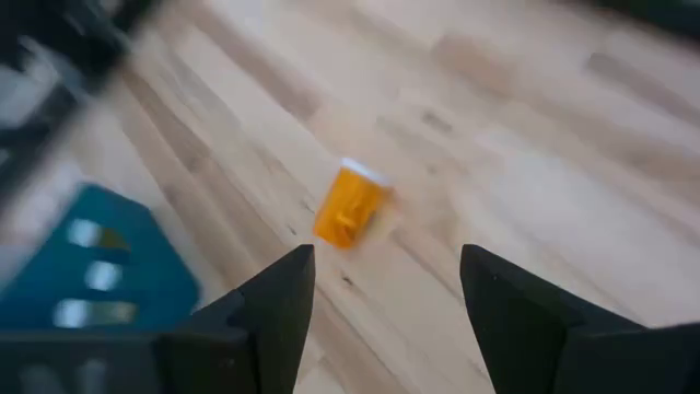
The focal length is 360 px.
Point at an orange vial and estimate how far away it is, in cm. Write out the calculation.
Location: (356, 197)
Endpoints: (329, 195), (371, 216)
Size in pixels = √((371 − 329)² + (216 − 195)²) = 47 px
Physical size ≈ 4.2 cm
Distance from the camera = focal length × physical size / size in pixels = 360 × 4.2 / 47 = 32.2 cm
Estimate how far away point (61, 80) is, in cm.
56.6
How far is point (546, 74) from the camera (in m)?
0.29
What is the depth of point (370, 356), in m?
0.29
